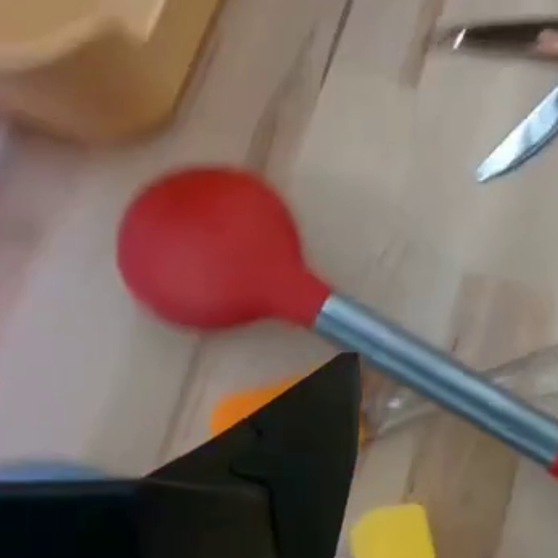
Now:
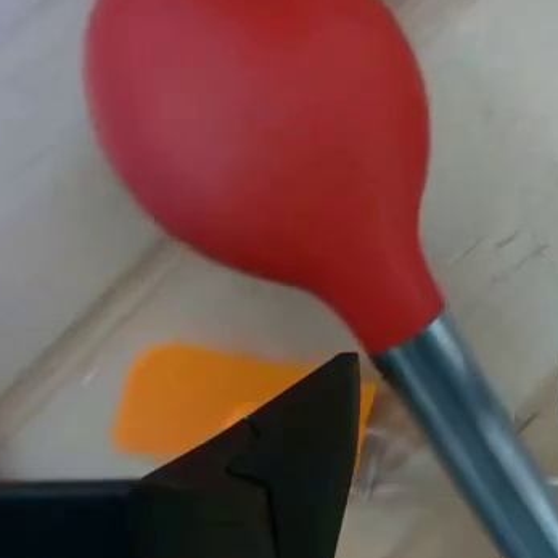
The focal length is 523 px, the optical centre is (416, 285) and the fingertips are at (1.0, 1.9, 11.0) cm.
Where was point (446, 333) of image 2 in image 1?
[349, 300]
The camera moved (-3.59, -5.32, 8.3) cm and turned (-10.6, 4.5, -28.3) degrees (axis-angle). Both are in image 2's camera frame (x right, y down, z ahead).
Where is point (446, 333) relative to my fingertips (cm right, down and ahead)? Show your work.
Same point in image 1: (349, 300)
Lens distortion: small
With the camera's turn undone = (349, 300) rotated by (10.6, -4.5, 28.3) degrees = (332, 161)
Parallax in y = 161 - 333 = -172 px
Pixels from centre = 161 - 285 = -124 px
Depth = (focal length * move down - pixels from centre * move ahead) / parallax = (523 * (-5.32) - (-124) * 8.3) / (-172) = (-2782.36 - (-1029.2)) / (-172) = -1753.16 / (-172) = 10.2 cm
Right of the camera = (x - centre x) * depth / focal length = (446 - 416) * 10.2 / 523 = 0.6 cm
Down from the camera = (y - centre y) * depth / focal length = (333 - 285) * 10.2 / 523 = 0.9 cm
From the fingertips = (right, down, depth) - fingertips = (0.6, 0.9, 10.2) - (1.0, 1.9, 11.0) = (-0.4, -1.0, -0.8) cm
Between the fingers? maybe
